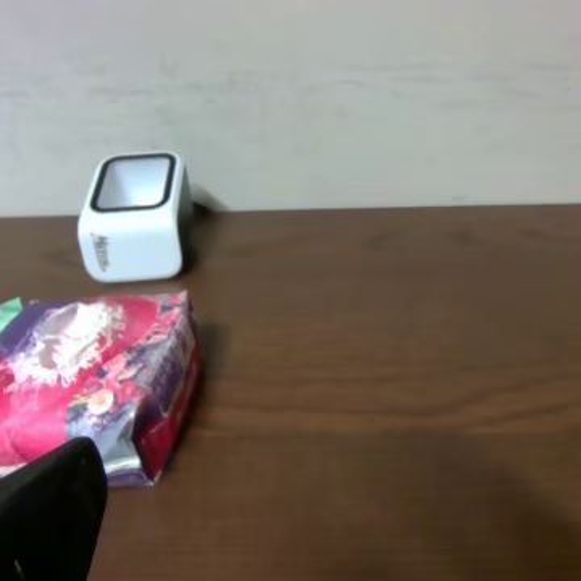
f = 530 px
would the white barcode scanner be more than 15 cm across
No.

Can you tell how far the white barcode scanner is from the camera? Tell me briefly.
46 cm or so.

